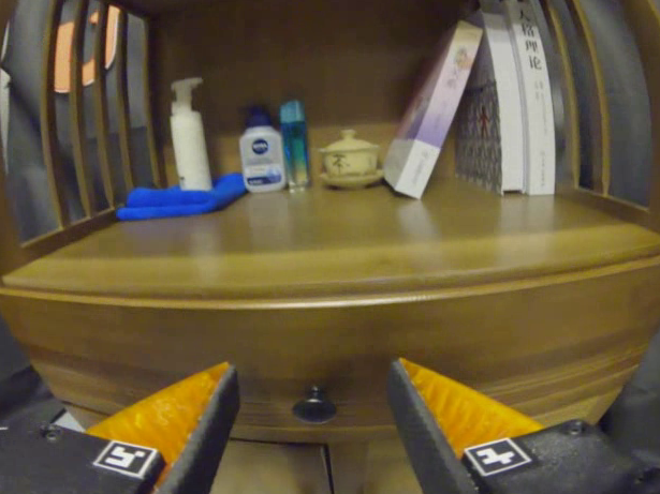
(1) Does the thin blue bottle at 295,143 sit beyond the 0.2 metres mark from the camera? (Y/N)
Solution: Y
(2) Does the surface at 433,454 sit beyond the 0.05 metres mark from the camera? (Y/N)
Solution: Y
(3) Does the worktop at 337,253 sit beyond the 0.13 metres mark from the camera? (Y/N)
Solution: Y
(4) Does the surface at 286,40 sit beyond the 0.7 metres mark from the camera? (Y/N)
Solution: N
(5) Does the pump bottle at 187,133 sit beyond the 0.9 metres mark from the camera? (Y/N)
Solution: N
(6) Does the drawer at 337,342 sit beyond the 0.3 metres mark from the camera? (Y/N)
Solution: N
